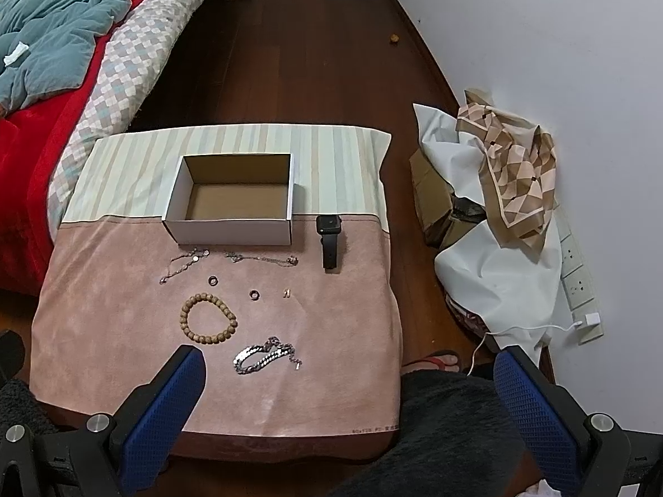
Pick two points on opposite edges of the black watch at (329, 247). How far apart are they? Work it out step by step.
Actual size ≈ 7.3 cm
Opposite edges: (328, 215), (331, 269)
Size in the image = √((331 − 328)² + (269 − 215)²) = 54 px
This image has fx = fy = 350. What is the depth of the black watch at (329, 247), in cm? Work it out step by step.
Distance = focal length × actual size ÷ size in the image = 350 × 7.3 ÷ 54 = 47.3 cm
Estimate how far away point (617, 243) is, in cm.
57.2
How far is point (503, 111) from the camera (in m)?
0.874
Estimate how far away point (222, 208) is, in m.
0.494
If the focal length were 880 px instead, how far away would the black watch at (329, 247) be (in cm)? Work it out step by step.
Distance = focal length × actual size ÷ size in the image = 880 × 7.3 ÷ 54 = 119.0 cm
